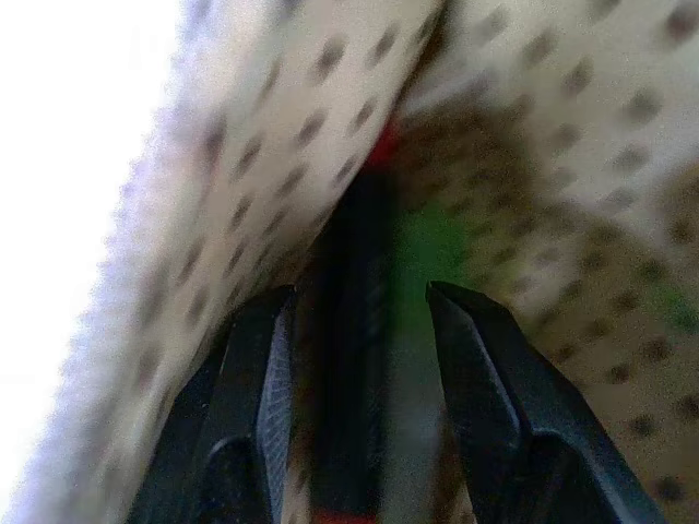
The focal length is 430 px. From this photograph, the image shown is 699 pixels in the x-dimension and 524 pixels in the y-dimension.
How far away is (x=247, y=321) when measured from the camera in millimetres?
74

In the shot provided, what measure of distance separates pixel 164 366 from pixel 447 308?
53mm

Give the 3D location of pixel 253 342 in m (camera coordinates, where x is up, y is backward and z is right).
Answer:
(-0.013, -0.070, -0.014)

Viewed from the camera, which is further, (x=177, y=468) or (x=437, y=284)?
(x=437, y=284)

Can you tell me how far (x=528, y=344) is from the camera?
0.073 meters

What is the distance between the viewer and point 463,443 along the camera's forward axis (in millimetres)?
79

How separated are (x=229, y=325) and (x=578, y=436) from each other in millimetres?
59

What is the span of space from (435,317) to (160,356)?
0.055 metres

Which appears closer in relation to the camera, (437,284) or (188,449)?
(188,449)

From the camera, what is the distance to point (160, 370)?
6.7 centimetres

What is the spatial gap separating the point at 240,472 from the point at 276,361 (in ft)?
0.057

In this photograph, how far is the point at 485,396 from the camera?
6.9 cm

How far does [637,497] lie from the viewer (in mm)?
55

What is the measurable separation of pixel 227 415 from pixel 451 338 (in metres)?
0.046

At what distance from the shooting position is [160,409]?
68mm

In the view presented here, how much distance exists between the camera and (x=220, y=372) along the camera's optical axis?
65 millimetres

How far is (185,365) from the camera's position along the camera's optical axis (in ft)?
0.233

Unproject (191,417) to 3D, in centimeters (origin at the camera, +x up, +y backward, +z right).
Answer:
(-2.3, -6.3, -2.2)

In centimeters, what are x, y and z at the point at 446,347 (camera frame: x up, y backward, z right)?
(-1.8, -8.9, 2.1)
